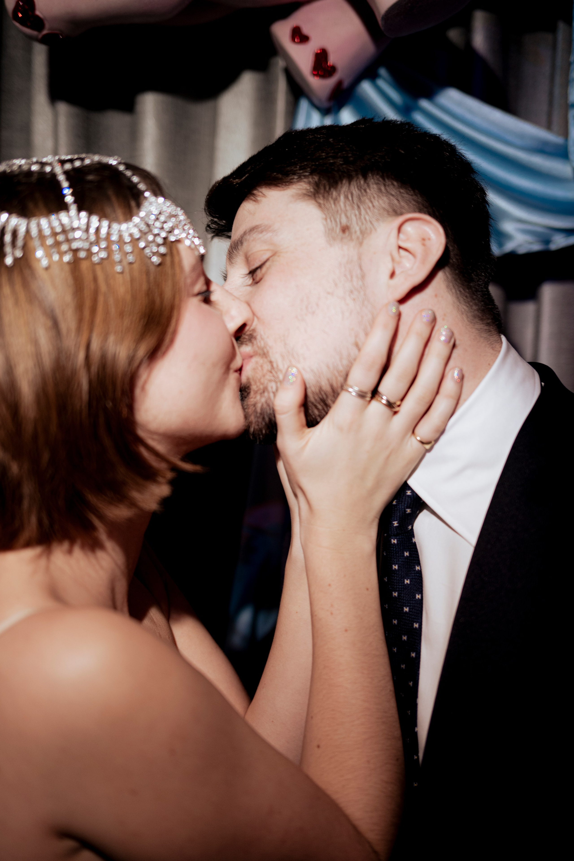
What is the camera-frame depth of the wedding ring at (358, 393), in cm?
66.0
